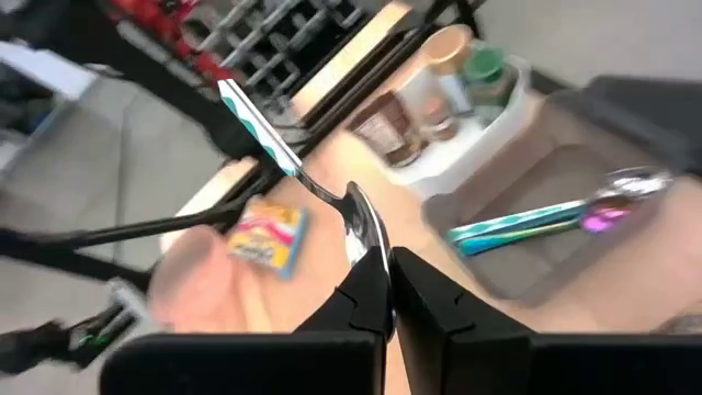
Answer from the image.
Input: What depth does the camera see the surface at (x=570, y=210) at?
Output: 359 mm
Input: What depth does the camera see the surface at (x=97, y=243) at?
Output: 596 mm
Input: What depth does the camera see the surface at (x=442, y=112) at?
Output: 466 mm
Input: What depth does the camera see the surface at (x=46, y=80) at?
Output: 4391 mm
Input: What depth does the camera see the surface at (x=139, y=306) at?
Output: 664 mm
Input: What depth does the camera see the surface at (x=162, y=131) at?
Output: 3382 mm
